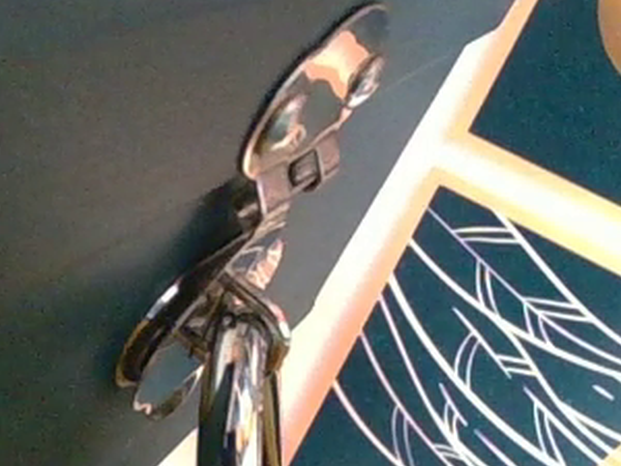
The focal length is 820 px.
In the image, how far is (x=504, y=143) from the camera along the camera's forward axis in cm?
59.2

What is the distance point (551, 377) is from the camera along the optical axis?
607 mm

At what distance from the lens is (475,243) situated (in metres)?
0.61

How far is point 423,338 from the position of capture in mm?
626

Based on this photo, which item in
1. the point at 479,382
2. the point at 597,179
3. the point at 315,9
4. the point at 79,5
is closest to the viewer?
the point at 79,5

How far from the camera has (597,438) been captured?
0.60 meters

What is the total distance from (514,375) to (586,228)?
119mm

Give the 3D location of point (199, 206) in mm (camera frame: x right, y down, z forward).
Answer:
(-10, -2, 76)

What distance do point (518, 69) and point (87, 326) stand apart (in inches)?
21.64

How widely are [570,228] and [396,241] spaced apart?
12.1 cm

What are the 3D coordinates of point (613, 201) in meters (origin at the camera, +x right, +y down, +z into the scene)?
(0.206, -0.021, 0.580)

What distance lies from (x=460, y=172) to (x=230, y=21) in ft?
1.81

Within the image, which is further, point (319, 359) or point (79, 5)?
point (319, 359)

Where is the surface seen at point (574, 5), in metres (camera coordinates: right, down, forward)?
(0.175, -0.151, 0.567)

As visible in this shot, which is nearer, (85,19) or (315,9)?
(85,19)

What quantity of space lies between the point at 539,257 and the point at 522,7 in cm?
17.3

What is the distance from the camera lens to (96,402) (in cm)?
8.1

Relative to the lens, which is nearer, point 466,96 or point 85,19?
point 85,19

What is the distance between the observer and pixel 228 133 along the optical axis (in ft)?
0.24

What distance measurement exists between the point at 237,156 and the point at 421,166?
53.7cm

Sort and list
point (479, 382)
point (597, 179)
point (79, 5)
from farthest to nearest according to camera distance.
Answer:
point (479, 382) → point (597, 179) → point (79, 5)

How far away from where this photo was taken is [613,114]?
571mm

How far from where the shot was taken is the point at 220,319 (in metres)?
0.08
